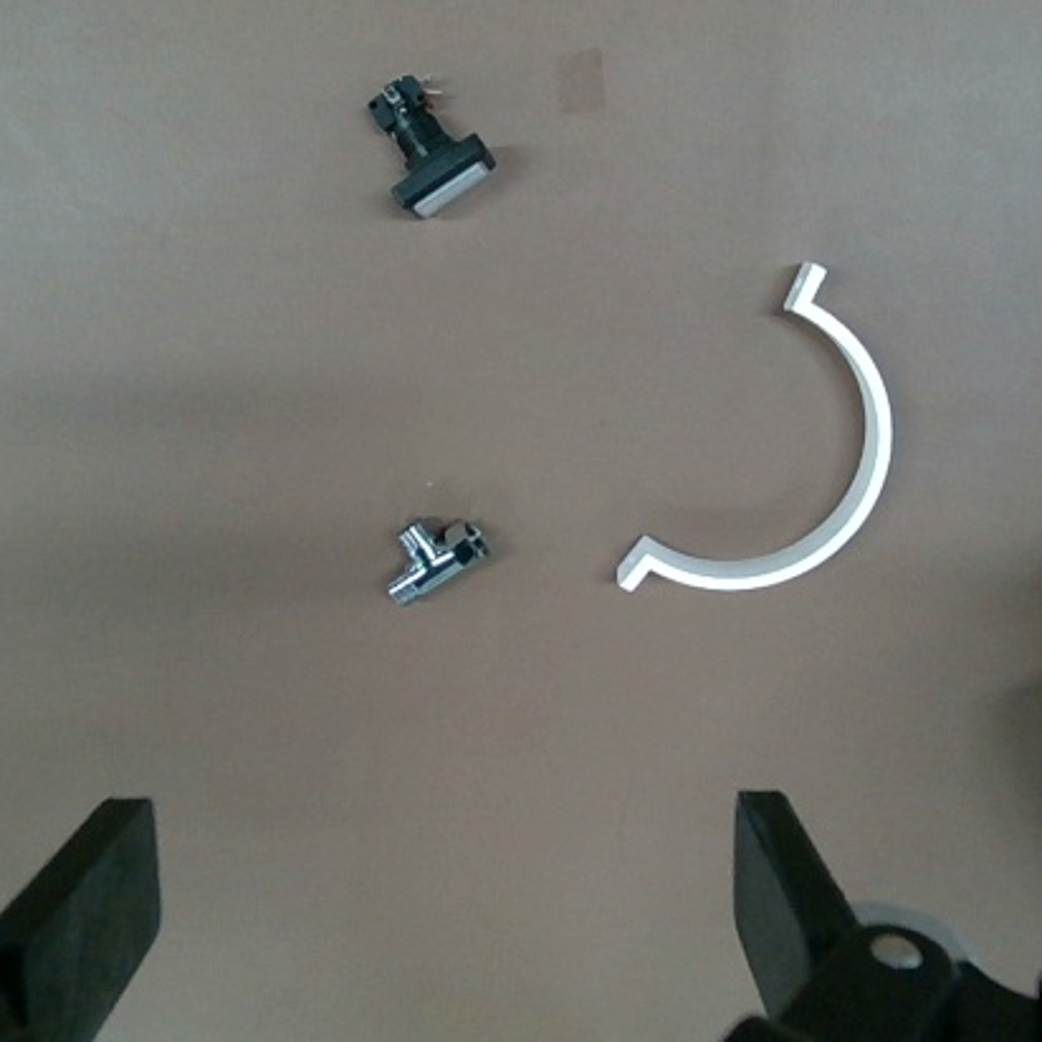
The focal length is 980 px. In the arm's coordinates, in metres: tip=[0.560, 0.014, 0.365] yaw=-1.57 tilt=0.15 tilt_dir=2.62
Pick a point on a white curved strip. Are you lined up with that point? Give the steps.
White curved strip: at (648, 560)
Spot straight below the gripper: (545, 414)
Offset right in the image ≈ 0.055 m
Offset up in the image ≈ -0.076 m
Image right, in the arm's axes = (cos(yaw), sin(yaw)) = (cos(-1.57), sin(-1.57)) = (0.001, -1.000)
Image up, in the arm's axes = (-sin(yaw), cos(yaw)) = (1.000, 0.001)
Move = offset right × image right + offset up × image up = 0.055 × (0.001, -1.000) + (-0.076) × (1.000, 0.001) = (-0.076, -0.055) m
Goal = tip + move = (0.560, 0.014) + (-0.076, -0.055) = (0.484, -0.041) m
Distance to move = √((-0.076)² + (-0.055)²) = 0.094 m
Lined up (within 0.02 m)? 0.094 ≥ 0.02, so no
